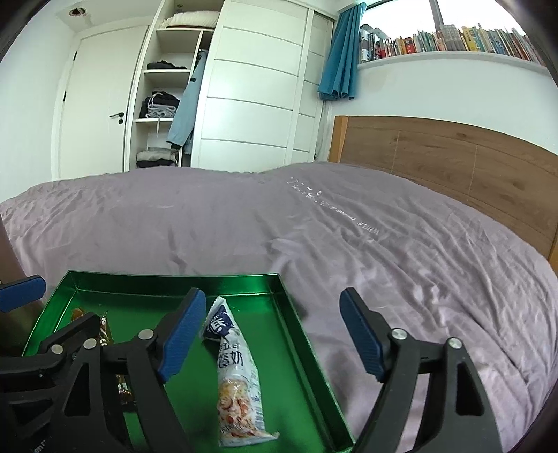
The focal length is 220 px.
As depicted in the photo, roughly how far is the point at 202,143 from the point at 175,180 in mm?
697

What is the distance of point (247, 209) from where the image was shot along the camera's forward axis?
527mm

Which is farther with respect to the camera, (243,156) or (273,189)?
(243,156)

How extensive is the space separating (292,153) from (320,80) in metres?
0.698

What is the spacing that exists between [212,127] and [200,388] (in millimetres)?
1445

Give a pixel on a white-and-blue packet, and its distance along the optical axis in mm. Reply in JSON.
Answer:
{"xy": [238, 376], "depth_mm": 131}

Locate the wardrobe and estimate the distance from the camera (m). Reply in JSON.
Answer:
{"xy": [243, 91], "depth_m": 1.223}

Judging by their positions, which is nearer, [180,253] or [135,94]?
[180,253]

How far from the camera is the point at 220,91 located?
1.171m

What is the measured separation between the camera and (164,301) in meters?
0.229

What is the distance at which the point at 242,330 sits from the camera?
21.5 centimetres

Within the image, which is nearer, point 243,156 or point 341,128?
point 341,128

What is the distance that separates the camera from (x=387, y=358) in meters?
0.060

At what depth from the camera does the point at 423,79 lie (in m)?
0.679

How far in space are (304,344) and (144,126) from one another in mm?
1784

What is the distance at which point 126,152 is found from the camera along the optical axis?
1.108 metres

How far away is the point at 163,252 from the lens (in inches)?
12.05

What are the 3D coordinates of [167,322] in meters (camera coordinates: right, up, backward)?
(-0.045, -0.038, -0.076)

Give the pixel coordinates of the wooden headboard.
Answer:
(453, 164)

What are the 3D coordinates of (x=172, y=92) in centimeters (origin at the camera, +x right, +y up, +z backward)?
(-85.5, 118.3, -136.3)
